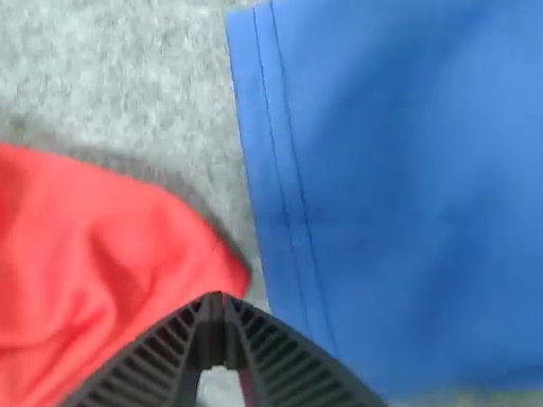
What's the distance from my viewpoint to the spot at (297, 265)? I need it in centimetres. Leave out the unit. 16.8
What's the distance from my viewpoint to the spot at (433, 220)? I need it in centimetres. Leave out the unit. 16.7
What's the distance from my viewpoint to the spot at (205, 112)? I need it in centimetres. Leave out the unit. 19.3
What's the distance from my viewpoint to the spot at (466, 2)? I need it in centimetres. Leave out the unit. 17.6
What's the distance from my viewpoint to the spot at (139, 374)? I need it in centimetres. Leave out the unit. 9.5
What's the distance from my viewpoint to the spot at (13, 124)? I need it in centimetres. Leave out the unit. 20.0
